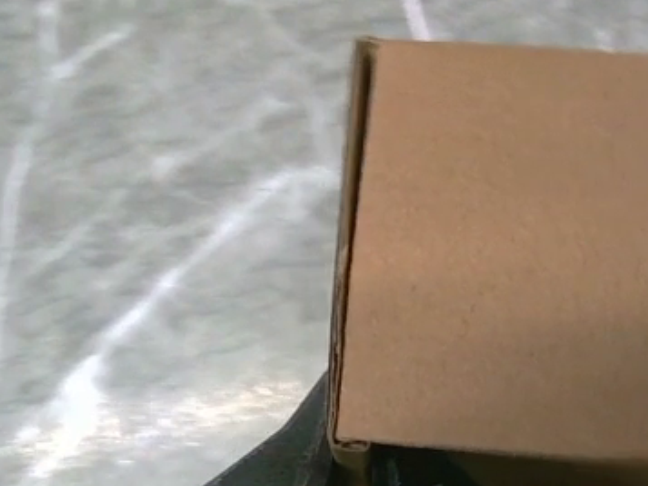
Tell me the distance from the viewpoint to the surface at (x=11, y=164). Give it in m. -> about 0.217m
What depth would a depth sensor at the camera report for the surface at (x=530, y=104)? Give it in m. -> about 0.099m
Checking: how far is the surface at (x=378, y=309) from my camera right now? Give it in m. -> about 0.090m
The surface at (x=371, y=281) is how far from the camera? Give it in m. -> about 0.092m
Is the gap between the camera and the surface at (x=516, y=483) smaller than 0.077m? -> no
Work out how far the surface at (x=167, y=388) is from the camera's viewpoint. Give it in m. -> about 0.194m
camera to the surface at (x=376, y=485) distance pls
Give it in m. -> about 0.087m
